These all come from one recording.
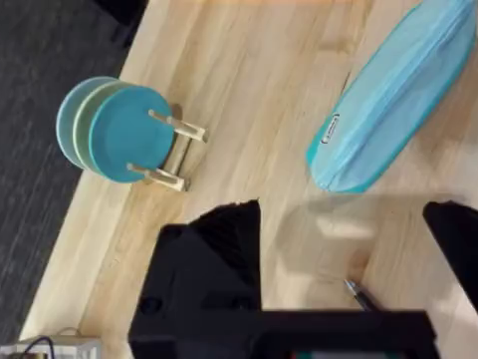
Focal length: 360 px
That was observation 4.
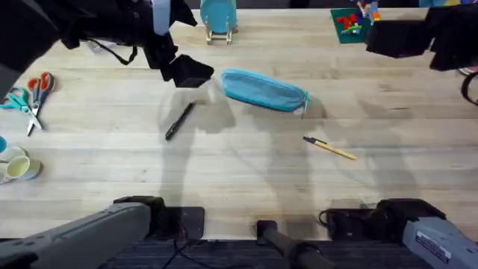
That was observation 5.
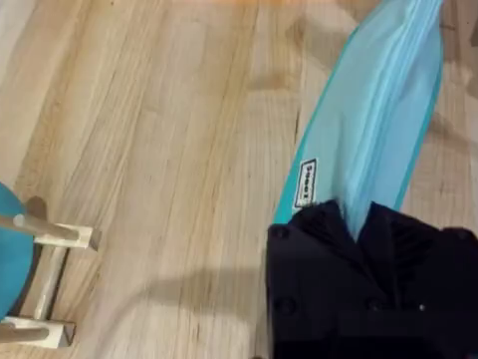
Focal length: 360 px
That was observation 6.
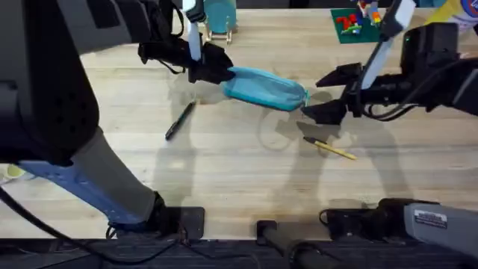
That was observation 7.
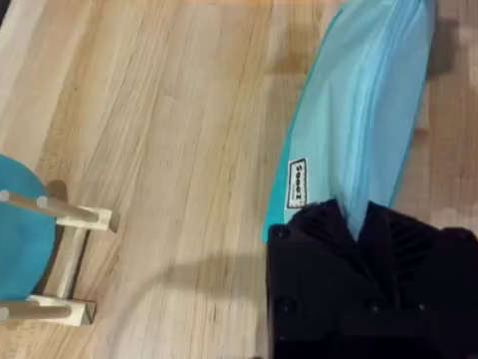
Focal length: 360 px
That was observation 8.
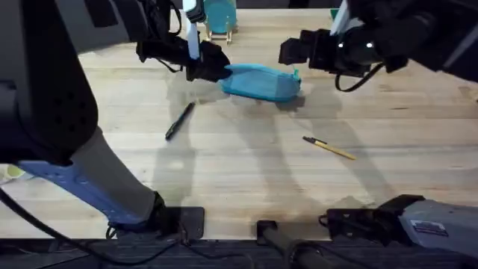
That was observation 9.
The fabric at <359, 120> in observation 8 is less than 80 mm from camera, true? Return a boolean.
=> False
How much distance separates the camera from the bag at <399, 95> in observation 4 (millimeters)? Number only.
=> 318
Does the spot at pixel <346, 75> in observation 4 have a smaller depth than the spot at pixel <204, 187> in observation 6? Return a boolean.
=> False
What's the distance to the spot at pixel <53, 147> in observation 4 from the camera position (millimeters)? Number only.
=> 1757
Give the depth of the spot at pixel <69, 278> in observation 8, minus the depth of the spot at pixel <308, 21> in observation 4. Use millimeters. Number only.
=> -164
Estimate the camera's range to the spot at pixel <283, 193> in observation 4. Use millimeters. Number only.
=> 423
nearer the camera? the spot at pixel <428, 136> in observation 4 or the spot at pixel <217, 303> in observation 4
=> spot at pixel <217, 303> in observation 4
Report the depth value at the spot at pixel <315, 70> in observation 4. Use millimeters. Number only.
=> 431
